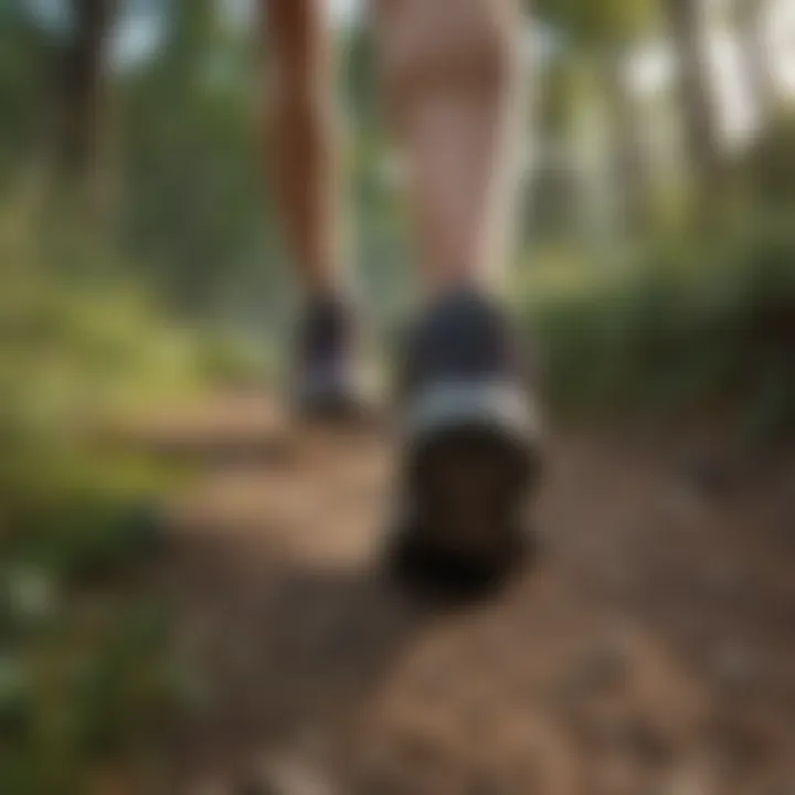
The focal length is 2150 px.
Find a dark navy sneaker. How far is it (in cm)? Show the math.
Pixel: (464, 448)
Edges: (462, 594), (470, 292)
Size in the image = √((470 − 462)² + (594 − 292)²) = 302 px
Physical size ≈ 23.0 cm
Distance from the camera = focal length × physical size / size in the image = 2150 × 23.0 / 302 = 163.7 cm
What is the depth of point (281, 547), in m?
1.946
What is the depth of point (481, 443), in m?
1.595
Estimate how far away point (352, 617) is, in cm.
172.9
